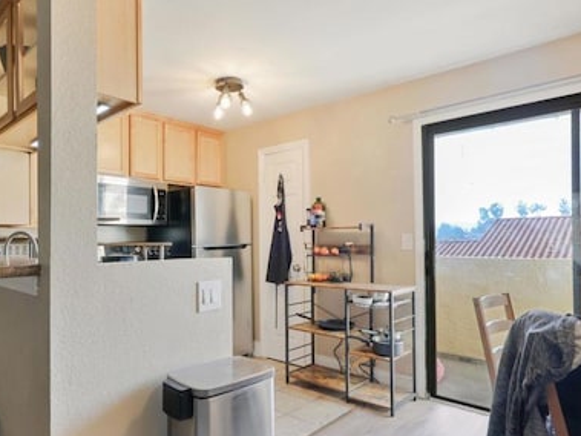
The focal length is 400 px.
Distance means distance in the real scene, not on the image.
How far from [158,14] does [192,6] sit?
0.20 metres

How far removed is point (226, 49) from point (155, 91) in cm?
86

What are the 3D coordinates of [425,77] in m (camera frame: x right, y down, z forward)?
(0.96, -1.03, 3.29)

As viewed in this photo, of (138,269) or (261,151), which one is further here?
(261,151)

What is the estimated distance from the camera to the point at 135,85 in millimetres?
1634

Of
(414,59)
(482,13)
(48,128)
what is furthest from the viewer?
(414,59)

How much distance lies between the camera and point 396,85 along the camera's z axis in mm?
3422

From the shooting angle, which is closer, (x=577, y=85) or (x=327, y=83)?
(x=577, y=85)

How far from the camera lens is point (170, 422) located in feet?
4.69

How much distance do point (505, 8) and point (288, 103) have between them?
174 cm

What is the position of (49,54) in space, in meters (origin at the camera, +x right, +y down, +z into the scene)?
(-0.80, -0.54, 1.26)

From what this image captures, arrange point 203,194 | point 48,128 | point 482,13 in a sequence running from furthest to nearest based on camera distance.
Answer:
1. point 203,194
2. point 482,13
3. point 48,128

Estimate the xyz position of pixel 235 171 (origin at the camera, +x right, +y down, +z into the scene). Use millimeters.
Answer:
(-638, -499, 4391)

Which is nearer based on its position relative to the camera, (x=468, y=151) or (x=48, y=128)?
(x=48, y=128)

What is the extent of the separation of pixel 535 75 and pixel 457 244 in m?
1.17

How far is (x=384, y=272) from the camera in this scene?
3.39 m

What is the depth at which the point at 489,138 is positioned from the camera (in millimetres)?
3140

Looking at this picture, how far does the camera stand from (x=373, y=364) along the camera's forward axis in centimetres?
340

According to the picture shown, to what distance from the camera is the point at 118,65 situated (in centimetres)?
159

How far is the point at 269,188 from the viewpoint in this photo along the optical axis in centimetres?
415

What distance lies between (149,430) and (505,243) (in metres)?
2.63

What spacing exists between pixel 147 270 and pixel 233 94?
222 centimetres

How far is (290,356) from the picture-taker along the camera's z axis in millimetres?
3855
